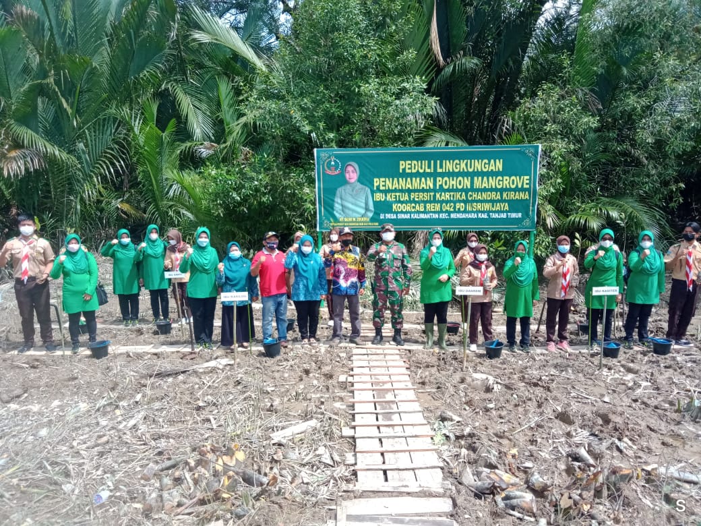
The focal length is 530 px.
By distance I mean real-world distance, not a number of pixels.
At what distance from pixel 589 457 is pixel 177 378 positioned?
169 inches

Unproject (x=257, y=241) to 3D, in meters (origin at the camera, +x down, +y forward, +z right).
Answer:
(-0.49, 11.77, -2.09)

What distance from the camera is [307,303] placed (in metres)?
7.49

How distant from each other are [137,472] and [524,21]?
12406 mm

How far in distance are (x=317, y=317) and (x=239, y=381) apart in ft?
5.95

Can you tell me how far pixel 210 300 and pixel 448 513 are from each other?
183 inches

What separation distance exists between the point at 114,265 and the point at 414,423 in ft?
19.6

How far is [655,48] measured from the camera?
11.0 metres

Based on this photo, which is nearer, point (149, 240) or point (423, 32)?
point (149, 240)

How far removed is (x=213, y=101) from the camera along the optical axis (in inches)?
538

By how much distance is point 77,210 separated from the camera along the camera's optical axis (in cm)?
1206

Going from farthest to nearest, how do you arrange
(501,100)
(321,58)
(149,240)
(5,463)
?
(501,100) → (321,58) → (149,240) → (5,463)

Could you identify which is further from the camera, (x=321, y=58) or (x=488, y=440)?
(x=321, y=58)

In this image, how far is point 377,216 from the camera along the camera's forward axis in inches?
364

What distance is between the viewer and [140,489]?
12.8ft

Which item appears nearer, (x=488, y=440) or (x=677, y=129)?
(x=488, y=440)

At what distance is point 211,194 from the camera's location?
11094mm

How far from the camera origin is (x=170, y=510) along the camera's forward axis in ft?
12.0

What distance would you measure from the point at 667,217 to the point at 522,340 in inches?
296

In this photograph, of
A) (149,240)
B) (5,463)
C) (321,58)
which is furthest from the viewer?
(321,58)

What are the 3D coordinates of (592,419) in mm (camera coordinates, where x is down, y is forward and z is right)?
(1487, 4996, 2292)

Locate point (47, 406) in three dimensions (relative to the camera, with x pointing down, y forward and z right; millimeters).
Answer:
(1485, 5461, -3142)

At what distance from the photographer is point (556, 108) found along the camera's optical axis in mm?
10922
